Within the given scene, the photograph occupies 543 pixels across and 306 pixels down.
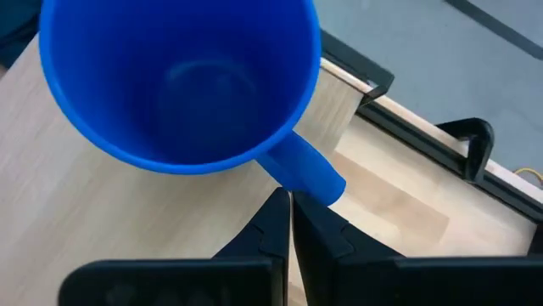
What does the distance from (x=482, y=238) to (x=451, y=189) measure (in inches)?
3.00

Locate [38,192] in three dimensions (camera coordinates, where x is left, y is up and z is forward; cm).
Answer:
(13.8, -2.3, 16.3)

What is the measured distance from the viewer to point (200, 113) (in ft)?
0.54

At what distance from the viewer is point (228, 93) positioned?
16.6 centimetres

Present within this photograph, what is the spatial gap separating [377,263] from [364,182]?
1.035 feet

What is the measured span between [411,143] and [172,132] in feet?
1.00

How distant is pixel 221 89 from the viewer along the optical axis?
0.17 m

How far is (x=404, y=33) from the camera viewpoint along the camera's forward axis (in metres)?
1.37

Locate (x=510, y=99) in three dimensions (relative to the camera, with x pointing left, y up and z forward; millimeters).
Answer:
(-1241, 278, 1411)

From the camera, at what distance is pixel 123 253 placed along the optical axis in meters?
0.17

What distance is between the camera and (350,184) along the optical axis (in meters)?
0.34

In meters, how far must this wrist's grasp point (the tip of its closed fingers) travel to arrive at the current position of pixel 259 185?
0.07

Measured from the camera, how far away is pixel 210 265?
34mm

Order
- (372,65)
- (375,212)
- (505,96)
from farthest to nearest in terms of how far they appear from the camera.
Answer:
(505,96) → (375,212) → (372,65)

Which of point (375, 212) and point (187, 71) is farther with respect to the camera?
point (375, 212)

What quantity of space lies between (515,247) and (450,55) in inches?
52.46

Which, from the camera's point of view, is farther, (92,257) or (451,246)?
(451,246)

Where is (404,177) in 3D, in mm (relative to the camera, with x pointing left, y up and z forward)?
(-172, -30, 353)

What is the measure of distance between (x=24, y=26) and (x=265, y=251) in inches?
14.57

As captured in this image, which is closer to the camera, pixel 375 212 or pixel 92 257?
pixel 92 257

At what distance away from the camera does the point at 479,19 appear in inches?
56.47

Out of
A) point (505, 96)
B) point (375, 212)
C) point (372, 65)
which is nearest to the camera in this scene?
point (372, 65)

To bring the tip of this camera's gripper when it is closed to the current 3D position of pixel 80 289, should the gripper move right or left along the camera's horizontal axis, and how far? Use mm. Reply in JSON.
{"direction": "left", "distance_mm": 34}

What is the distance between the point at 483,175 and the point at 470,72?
1.35 meters

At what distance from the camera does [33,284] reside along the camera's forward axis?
0.16 m

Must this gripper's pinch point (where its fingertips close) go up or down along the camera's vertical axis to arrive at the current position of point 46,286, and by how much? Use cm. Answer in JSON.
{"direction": "down", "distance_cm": 5.9}

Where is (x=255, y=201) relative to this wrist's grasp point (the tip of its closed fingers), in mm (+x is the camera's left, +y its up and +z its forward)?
(20, -13, 71)
